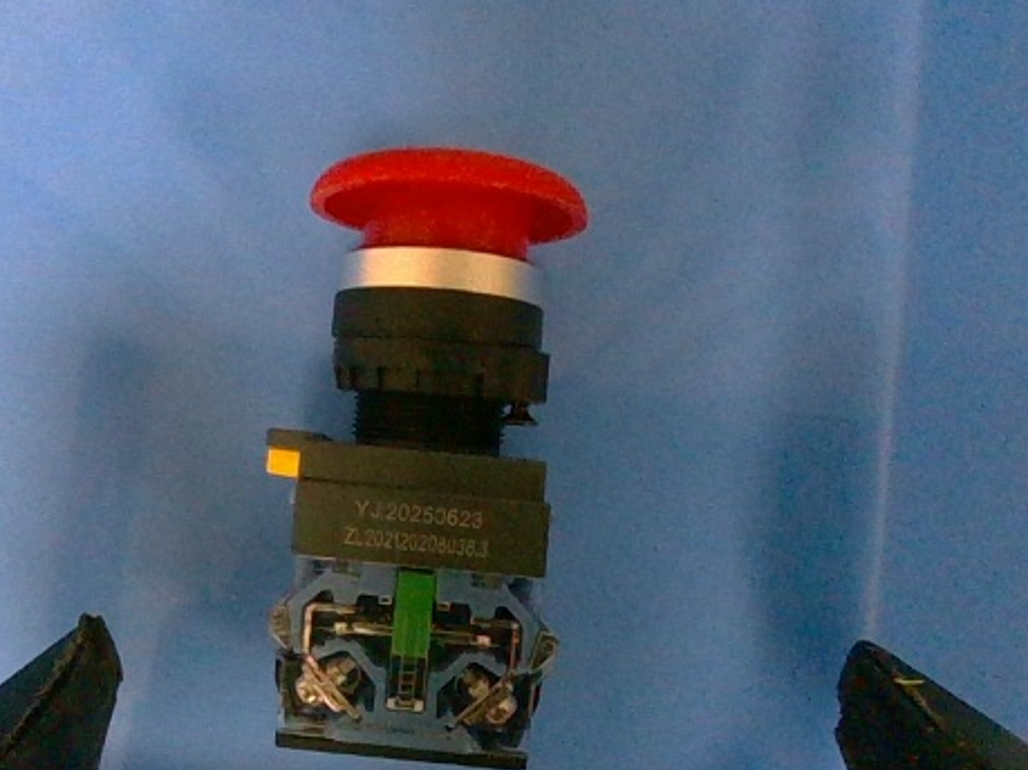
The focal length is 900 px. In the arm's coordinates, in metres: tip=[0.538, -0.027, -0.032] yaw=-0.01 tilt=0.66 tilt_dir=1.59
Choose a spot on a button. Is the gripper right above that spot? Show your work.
Button: at (415, 500)
Going straight down, the gripper lands at: (455, 628)
Error right in the picture ≈ -0.005 m
Error up in the picture ≈ 0.015 m
Picture right, in the arm's axes = (cos(yaw), sin(yaw)) = (cos(-0.01), sin(-0.01)) = (1.000, -0.010)
Picture up, in the arm's axes = (-sin(yaw), cos(yaw)) = (0.010, 1.000)
Move = error right × picture right + error up × picture up = -0.005 × (1.000, -0.010) + 0.015 × (0.010, 1.000) = (-0.005, 0.015) m
Goal = tip + move = (0.538, -0.027) + (-0.005, 0.015) = (0.533, -0.012) m
Distance to move = √((-0.005)² + 0.015²) = 0.016 m
Lined up (within 0.02 m)? 0.016 < 0.02, so yes
